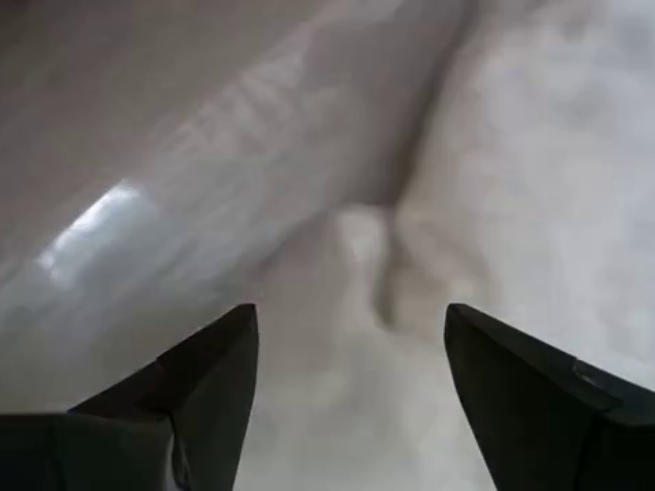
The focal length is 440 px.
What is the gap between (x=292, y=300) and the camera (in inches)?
7.34

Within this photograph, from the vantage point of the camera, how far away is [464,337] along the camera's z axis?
0.09 metres

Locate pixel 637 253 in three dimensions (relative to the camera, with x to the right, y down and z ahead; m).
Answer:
(0.197, 0.005, 0.286)

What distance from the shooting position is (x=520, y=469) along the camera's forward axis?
7.4cm

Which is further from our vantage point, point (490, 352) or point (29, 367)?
point (29, 367)

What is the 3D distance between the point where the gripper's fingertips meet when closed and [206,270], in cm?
8.8

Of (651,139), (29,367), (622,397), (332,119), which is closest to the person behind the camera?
(622,397)

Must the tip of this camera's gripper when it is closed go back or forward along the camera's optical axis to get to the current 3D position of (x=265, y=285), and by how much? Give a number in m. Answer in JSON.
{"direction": "forward", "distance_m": 0.076}

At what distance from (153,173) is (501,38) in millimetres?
198

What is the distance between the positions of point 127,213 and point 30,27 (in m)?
0.07

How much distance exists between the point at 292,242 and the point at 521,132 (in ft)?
0.48

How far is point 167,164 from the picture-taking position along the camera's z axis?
0.17 meters

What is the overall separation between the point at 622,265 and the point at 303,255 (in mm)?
212

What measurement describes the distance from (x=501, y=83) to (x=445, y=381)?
16.0cm

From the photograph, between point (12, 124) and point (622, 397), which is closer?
point (622, 397)

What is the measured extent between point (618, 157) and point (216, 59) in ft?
0.82

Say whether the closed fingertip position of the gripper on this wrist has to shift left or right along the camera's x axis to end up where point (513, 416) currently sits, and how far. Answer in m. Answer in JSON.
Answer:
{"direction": "right", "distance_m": 0.026}

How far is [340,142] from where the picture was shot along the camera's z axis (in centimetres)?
20.8

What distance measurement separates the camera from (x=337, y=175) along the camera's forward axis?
8.10 inches

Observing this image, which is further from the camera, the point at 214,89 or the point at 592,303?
the point at 592,303

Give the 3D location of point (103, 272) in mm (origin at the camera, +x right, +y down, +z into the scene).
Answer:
(-84, 10, 161)

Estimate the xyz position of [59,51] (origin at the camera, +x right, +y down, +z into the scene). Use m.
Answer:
(-0.100, -0.072, 0.160)

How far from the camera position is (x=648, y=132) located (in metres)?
0.30

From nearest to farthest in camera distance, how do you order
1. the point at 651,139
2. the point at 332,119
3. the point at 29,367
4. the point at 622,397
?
the point at 622,397
the point at 29,367
the point at 332,119
the point at 651,139

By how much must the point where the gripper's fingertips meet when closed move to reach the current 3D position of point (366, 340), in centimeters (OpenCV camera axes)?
(1.1, 2.1, 8.4)

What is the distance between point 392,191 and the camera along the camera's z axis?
21.6cm

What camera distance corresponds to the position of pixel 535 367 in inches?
2.82
